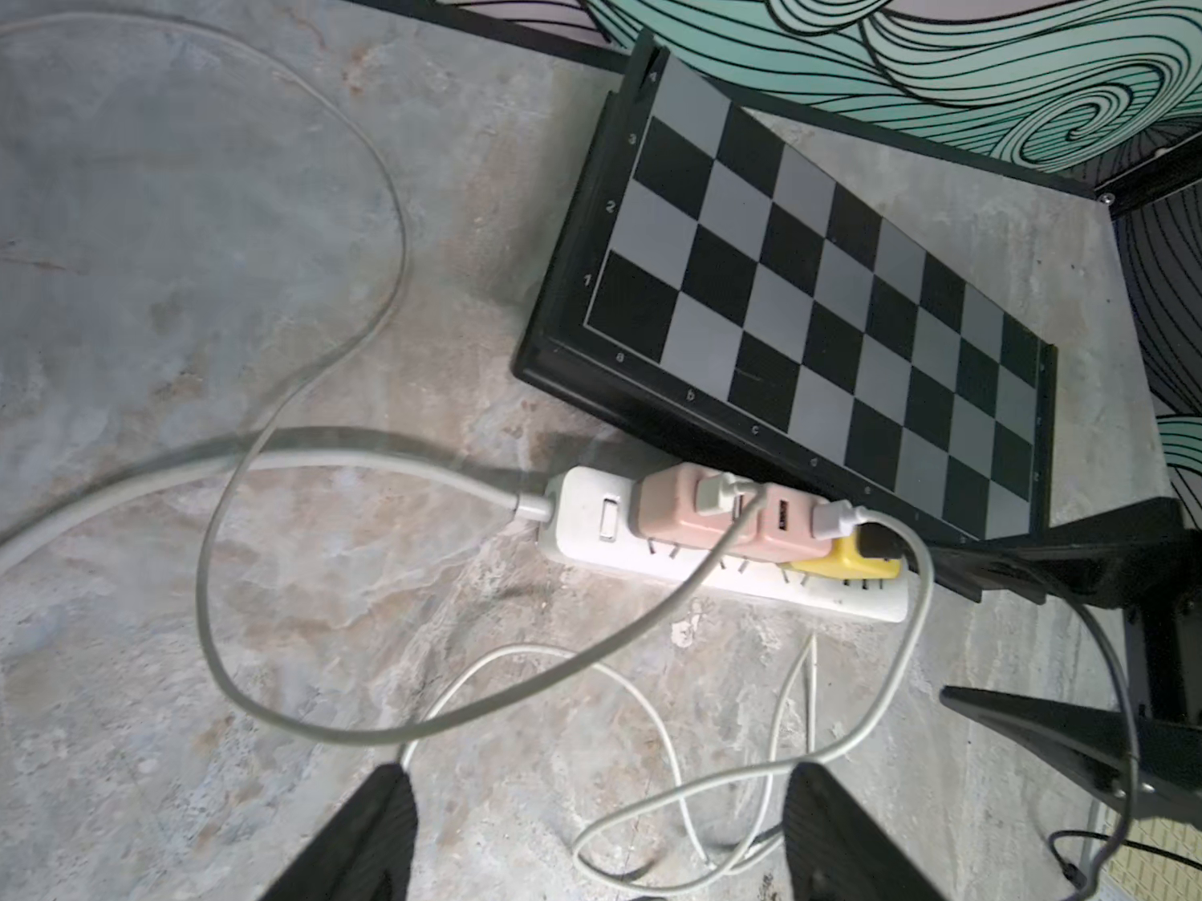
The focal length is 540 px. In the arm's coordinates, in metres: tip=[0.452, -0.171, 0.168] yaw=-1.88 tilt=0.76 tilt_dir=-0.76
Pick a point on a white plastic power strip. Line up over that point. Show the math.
White plastic power strip: at (586, 537)
Spot straight below the gripper: (465, 679)
Error right in the picture ≈ 0.048 m
Error up in the picture ≈ 0.057 m
Picture right, in the arm's axes = (cos(yaw), sin(yaw)) = (cos(-1.88), sin(-1.88)) = (-0.304, -0.953)
Picture up, in the arm's axes = (-sin(yaw), cos(yaw)) = (0.953, -0.304)
Move = error right · picture right + error up · picture up = 0.048 · (-0.304, -0.953) + 0.057 · (0.953, -0.304) = (0.040, -0.063) m
Target = tip + move = (0.452, -0.171) + (0.040, -0.063) = (0.492, -0.234) m
Length of the move = √(0.040² + (-0.063)²) = 0.075 m
Lined up before the move (within 0.02 m)? 0.075 ≥ 0.02, so no
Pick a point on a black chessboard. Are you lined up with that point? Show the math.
Black chessboard: at (747, 319)
Spot straight below the gripper: (465, 679)
Error right in the picture ≈ 0.134 m
Error up in the picture ≈ 0.166 m
Picture right, in the arm's axes = (cos(yaw), sin(yaw)) = (cos(-1.88), sin(-1.88)) = (-0.304, -0.953)
Picture up, in the arm's axes = (-sin(yaw), cos(yaw)) = (0.953, -0.304)
Move = error right · picture right + error up · picture up = 0.134 · (-0.304, -0.953) + 0.166 · (0.953, -0.304) = (0.117, -0.178) m
Target = tip + move = (0.452, -0.171) + (0.117, -0.178) = (0.569, -0.349) m
Length of the move = √(0.117² + (-0.178)²) = 0.213 m
Lined up (within 0.02 m)? 0.213 ≥ 0.02, so no
